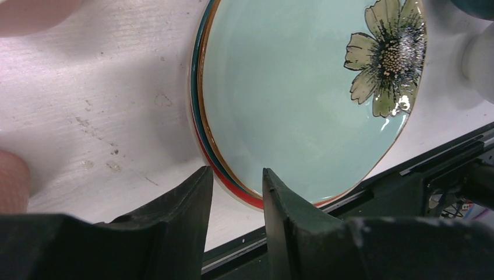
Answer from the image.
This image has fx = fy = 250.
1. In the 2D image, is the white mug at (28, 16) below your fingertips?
No.
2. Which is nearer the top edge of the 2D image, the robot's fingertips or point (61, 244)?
The robot's fingertips are nearer the top of the 2D image than point (61, 244).
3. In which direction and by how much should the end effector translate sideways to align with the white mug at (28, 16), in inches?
In the left-right direction, the white mug at (28, 16) is displaced from the claw by 4.6 inches to the left.
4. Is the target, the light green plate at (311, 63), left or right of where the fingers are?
Relative to the gripper, the light green plate at (311, 63) is on the right.
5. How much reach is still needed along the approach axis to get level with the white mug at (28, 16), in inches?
The axial distance from the jaws to the white mug at (28, 16) is 2.4 inches.
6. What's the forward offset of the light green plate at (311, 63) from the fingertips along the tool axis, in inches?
The along-axis distance from the fingertips to the light green plate at (311, 63) works out to 3.5 inches.
